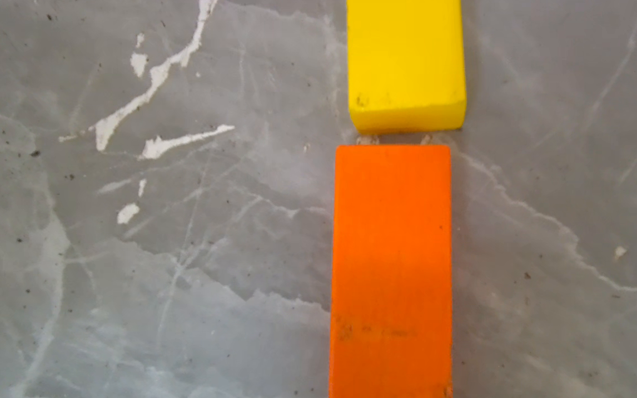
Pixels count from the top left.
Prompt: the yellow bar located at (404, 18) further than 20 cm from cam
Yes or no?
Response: no

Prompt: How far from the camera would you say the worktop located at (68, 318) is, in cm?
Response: ~12.5 cm

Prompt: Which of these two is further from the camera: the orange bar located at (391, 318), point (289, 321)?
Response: point (289, 321)

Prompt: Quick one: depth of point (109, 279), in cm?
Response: ~12.4 cm

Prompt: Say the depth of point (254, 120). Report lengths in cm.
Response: ~12.3 cm

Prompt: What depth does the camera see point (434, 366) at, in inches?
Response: ~3.1 in

